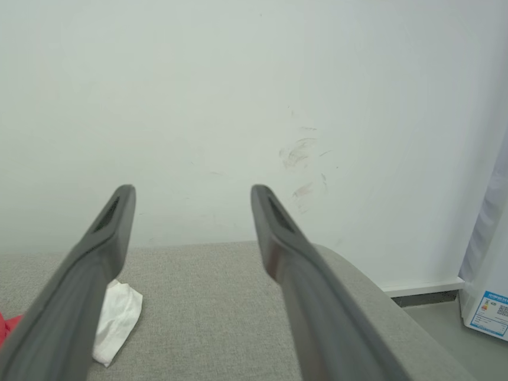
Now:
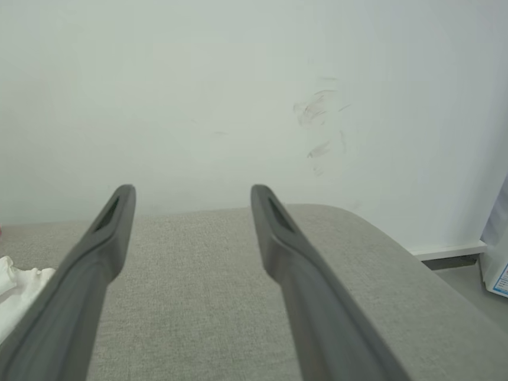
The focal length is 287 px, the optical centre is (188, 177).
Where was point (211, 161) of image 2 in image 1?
[205, 198]
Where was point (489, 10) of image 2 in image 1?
[450, 72]
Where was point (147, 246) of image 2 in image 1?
[146, 276]
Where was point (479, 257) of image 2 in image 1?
[458, 293]
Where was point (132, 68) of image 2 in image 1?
[137, 115]
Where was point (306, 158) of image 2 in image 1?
[292, 197]
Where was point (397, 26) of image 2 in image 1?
[369, 85]
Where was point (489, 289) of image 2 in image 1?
[467, 324]
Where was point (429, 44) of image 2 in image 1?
[398, 100]
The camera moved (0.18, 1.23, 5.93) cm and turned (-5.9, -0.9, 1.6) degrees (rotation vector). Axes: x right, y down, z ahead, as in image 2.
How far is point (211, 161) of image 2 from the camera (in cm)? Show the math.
In image 1: (205, 198)
Lens distortion: small
Without the rotation = (205, 198) rotated by (5.9, 0.9, -1.6) degrees = (210, 168)
Disparity in y = 168 - 161 = 7 px, too small to triangulate
Estimated depth ≈ 58.4 cm
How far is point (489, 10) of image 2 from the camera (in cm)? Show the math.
In image 1: (450, 72)
Lens distortion: too large to triangulate
Estimated depth ≈ 51.0 cm
